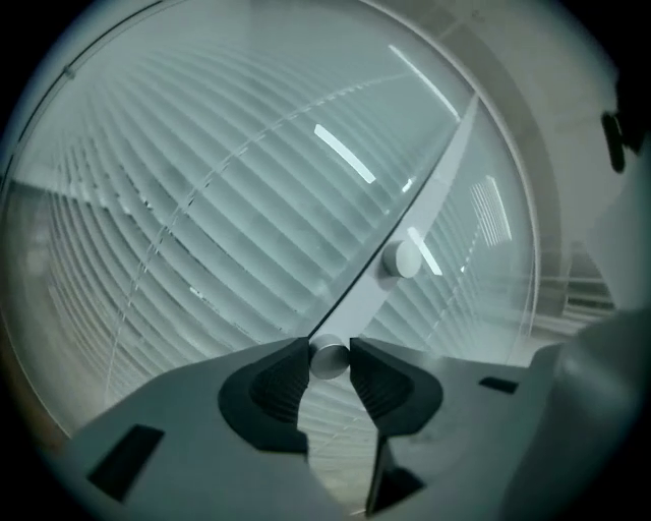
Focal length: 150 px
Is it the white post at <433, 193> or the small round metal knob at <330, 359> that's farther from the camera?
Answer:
The white post is further.
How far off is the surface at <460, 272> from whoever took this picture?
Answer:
20.9 cm.
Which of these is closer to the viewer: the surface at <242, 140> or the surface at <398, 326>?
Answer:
The surface at <242, 140> is closer to the camera.
